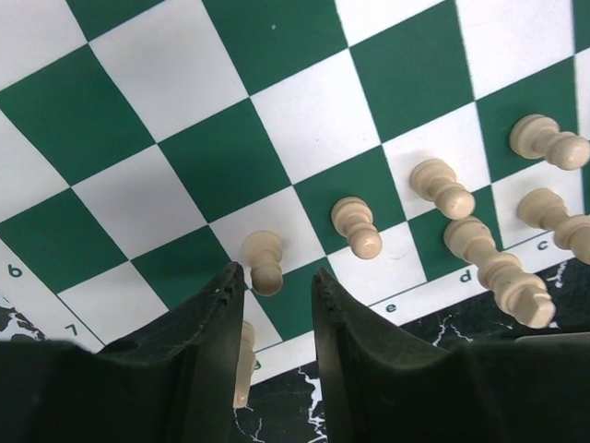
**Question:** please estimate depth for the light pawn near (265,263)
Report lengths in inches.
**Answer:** About 6.1 inches.

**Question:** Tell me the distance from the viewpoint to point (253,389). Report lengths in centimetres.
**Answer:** About 21.0 centimetres.

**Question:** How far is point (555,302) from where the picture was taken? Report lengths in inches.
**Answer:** About 8.1 inches.

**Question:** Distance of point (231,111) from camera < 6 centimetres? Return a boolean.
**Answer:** False

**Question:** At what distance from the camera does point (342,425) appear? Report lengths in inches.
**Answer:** About 3.5 inches.

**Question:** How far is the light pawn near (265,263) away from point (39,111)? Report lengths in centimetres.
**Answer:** About 9.4 centimetres.

